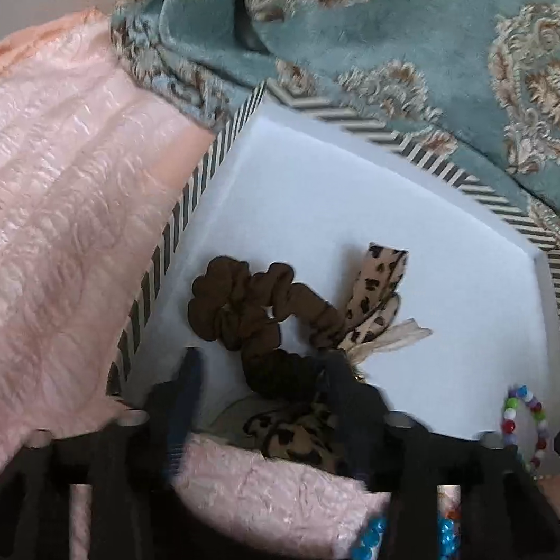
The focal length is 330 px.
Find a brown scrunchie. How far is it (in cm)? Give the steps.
Pixel: (228, 308)
Edge pixels: (241, 352), (304, 284)
Apparent span = √((304 − 241)² + (352 − 284)²) = 93 px
Physical span ≈ 4.2 cm
Depth = focal length × physical span ÷ apparent span = 330 × 4.2 ÷ 93 = 14.9 cm
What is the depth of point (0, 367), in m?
0.106
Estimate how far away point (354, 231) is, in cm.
20.5
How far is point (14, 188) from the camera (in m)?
0.166
